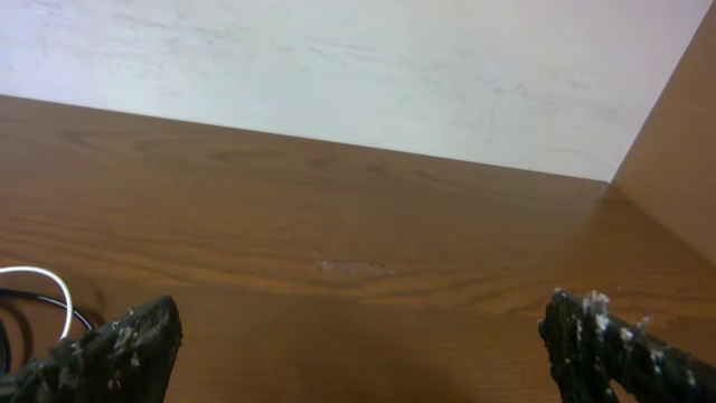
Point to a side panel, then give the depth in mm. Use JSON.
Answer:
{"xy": [671, 168], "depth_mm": 555}

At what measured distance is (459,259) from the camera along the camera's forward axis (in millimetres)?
398

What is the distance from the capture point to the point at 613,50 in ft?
1.815

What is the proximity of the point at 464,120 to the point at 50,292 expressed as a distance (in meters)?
0.562

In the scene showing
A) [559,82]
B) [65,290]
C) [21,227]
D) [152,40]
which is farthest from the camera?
[559,82]

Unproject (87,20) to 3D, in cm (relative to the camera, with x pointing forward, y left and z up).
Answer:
(49.8, 37.0, 24.9)

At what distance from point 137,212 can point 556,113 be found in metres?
0.624

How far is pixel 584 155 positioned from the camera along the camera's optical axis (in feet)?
2.097

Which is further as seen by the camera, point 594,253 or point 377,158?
point 377,158

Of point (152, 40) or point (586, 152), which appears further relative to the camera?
point (586, 152)

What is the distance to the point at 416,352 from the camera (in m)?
0.288

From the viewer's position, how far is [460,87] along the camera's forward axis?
0.570 metres

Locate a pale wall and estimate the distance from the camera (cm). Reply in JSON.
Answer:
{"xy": [335, 56], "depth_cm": 53.8}

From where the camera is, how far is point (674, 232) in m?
0.536

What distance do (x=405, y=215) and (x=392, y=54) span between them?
0.824 ft

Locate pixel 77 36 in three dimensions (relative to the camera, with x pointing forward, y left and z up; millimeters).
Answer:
(508, 392, 231)

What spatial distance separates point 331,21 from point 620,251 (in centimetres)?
49.8

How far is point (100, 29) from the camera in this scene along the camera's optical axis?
19.87 inches

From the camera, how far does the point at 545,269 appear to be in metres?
0.408
